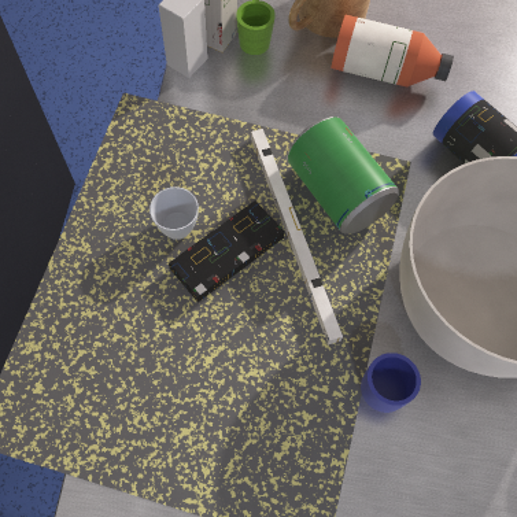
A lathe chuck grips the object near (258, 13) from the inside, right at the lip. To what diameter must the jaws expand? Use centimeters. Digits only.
3.7
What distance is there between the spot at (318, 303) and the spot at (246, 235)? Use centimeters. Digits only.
10.7
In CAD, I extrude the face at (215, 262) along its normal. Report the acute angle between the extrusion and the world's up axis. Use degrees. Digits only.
0
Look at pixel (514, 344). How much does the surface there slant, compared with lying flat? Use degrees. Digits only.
0
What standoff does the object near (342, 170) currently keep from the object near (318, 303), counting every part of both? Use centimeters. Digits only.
1.4
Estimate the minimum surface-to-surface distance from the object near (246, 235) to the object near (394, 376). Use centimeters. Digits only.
16.5
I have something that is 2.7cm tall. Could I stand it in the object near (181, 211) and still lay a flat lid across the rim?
Yes.
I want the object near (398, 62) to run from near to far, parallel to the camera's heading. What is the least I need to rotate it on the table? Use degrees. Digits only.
78
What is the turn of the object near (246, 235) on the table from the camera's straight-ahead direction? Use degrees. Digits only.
46
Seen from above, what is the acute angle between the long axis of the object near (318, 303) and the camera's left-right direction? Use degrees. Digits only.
72
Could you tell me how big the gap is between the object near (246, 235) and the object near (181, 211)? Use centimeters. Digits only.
1.4
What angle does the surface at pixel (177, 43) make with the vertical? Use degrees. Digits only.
0
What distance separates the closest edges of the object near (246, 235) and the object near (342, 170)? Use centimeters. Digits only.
4.9
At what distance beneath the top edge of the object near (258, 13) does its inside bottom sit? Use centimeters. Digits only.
4.6
